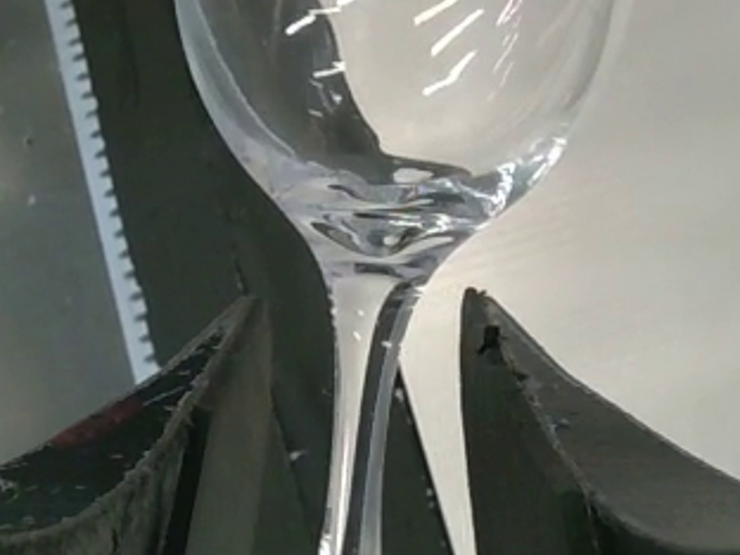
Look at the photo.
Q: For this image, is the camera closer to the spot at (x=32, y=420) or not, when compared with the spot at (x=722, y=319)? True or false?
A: False.
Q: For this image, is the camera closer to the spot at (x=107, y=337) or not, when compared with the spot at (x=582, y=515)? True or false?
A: False.
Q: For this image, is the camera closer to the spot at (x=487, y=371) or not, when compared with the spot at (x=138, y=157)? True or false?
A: True.
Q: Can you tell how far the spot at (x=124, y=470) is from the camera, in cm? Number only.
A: 8.3
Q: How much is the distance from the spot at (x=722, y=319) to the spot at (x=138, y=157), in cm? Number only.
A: 29.4
